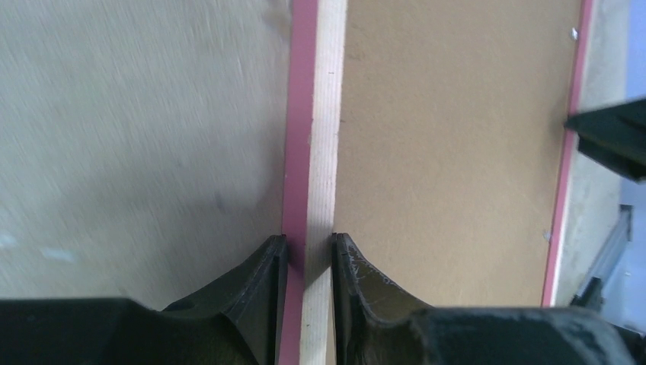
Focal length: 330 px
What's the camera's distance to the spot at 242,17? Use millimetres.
Approximately 126 millimetres
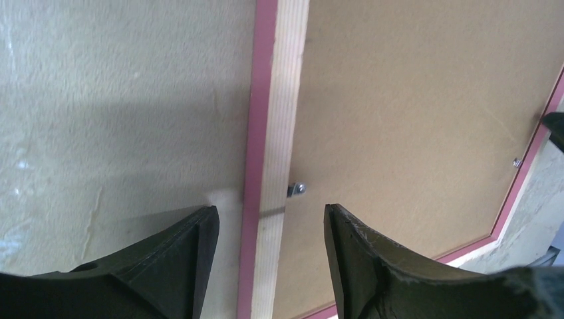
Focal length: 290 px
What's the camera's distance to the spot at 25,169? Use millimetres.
Approximately 105 millimetres
